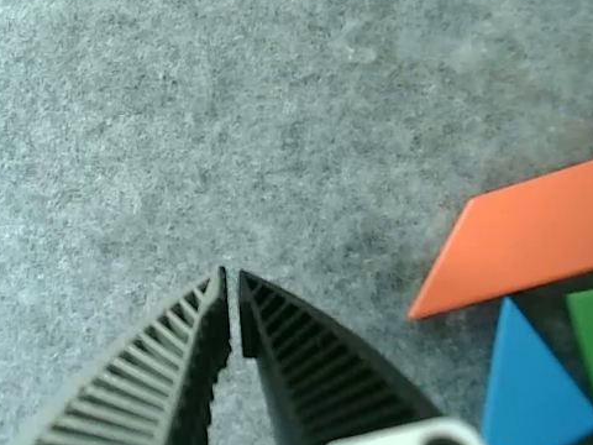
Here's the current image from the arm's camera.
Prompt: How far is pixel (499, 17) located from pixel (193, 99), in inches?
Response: Around 3.9 in

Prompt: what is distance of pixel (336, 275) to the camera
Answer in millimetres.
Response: Around 160 mm

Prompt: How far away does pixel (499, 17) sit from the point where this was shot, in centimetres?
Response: Around 16.2 cm

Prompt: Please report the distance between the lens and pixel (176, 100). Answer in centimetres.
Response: Around 18.6 cm

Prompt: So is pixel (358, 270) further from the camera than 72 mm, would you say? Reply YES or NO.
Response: YES

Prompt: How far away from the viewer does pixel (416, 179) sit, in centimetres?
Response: Around 15.9 cm

